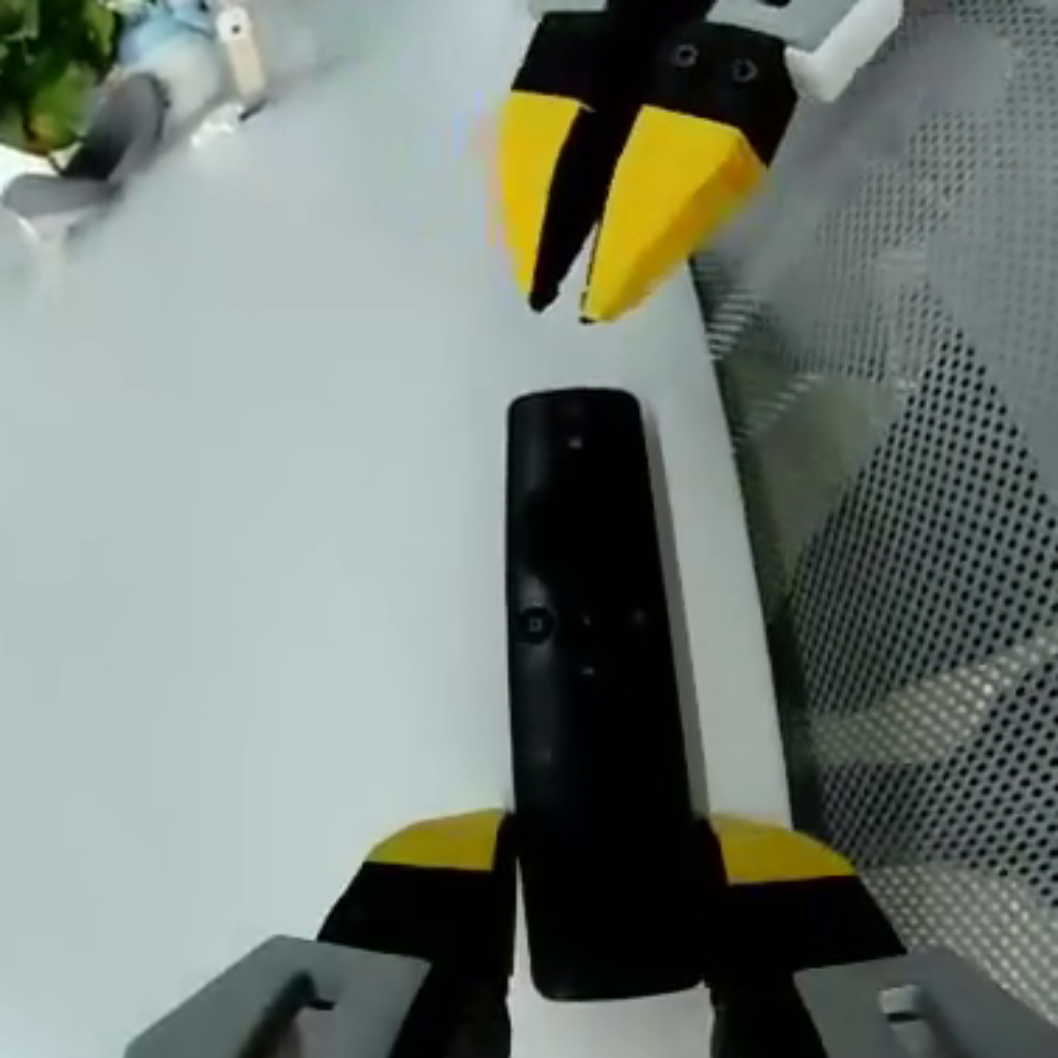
Give me the width of the long black remote control, please. Give it in centimeters. No need to be exact. Leave out the unit.
3

